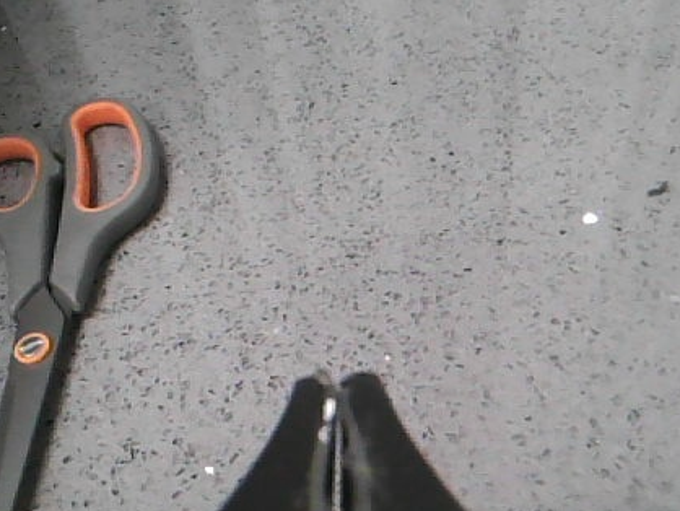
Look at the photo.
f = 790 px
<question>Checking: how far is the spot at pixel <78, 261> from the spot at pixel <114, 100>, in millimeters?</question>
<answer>86 mm.</answer>
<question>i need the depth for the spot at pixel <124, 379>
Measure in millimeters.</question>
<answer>243 mm.</answer>
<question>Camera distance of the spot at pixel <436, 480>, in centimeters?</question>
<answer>8.6 cm.</answer>
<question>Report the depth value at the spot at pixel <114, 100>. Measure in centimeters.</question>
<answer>31.9 cm.</answer>
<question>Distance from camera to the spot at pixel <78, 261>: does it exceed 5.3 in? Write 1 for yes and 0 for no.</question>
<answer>1</answer>
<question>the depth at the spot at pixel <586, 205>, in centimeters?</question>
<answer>27.2 cm.</answer>
